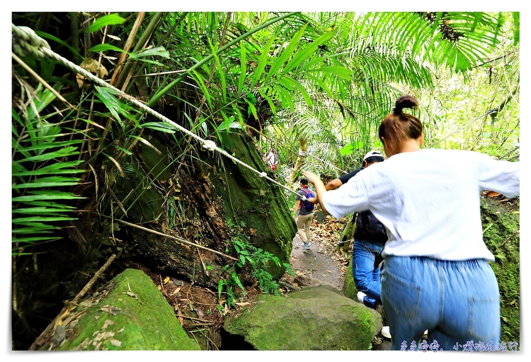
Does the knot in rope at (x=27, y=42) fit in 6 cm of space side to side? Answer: no
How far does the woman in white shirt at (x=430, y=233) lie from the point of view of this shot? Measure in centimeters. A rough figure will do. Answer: I'd say 95 cm.
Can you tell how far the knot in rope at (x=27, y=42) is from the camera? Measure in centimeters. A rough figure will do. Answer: Depth: 83 cm.
